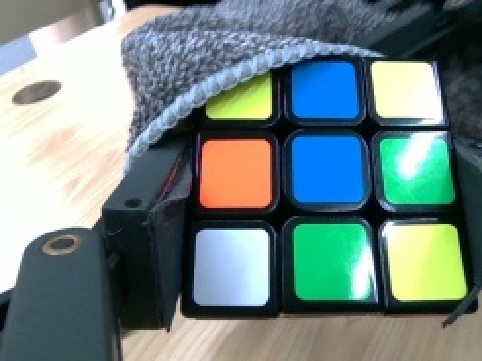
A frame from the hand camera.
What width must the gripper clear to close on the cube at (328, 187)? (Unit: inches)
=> roughly 2.2 inches
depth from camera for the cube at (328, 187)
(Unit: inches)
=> roughly 3.6 inches
